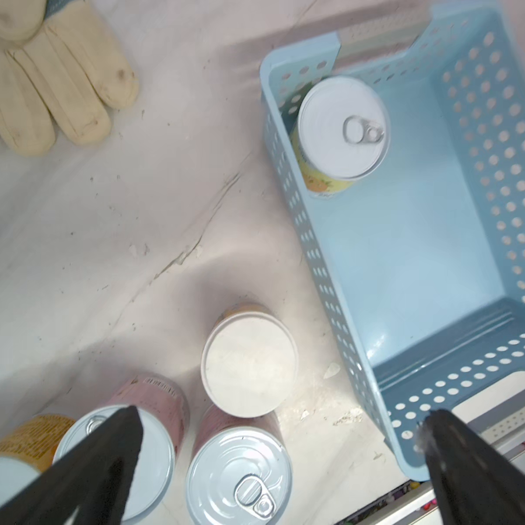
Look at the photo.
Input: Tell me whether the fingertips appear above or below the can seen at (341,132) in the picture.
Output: below
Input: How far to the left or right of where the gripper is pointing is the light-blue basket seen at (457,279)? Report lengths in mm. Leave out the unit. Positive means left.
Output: -180
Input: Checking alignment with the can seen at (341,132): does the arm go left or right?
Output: right
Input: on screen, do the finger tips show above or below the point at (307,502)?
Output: above
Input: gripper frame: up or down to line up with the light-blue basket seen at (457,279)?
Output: down
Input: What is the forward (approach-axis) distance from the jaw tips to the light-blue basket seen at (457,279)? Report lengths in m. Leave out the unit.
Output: 0.203
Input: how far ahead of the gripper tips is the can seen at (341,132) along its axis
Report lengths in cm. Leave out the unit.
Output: 18.3
